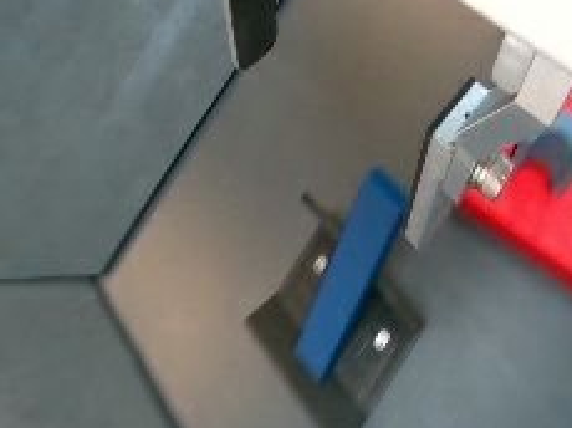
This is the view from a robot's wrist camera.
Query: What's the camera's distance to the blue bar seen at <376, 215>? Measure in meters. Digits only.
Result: 0.266
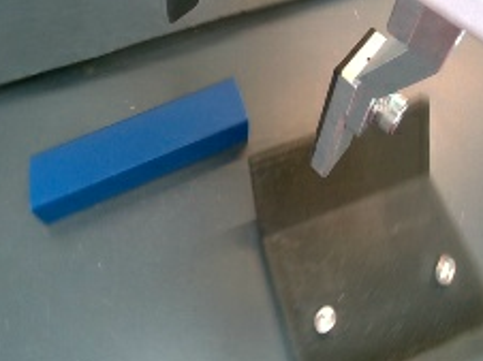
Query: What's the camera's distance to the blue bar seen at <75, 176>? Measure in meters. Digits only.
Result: 0.218
